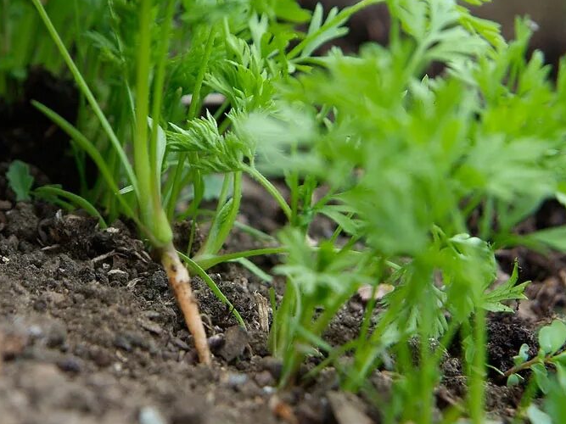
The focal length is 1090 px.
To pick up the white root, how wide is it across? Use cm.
0.3

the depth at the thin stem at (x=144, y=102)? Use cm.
20.3

